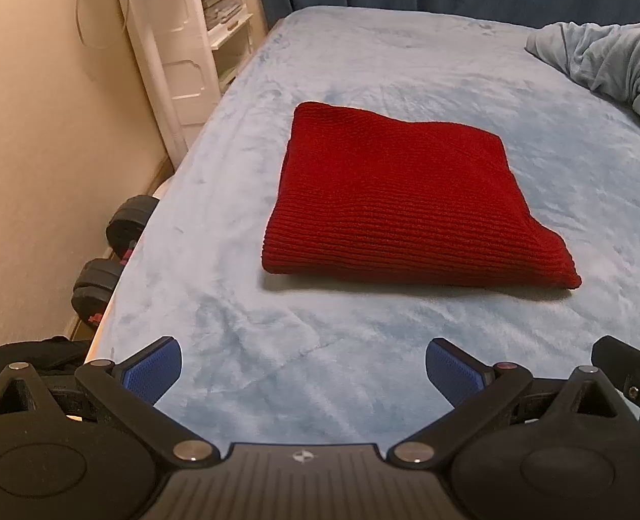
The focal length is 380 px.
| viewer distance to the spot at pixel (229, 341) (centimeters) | 33.2 |
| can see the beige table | False |
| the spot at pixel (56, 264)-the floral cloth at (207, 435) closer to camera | Floral cloth not found |
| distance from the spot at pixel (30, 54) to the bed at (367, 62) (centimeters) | 78.8 |
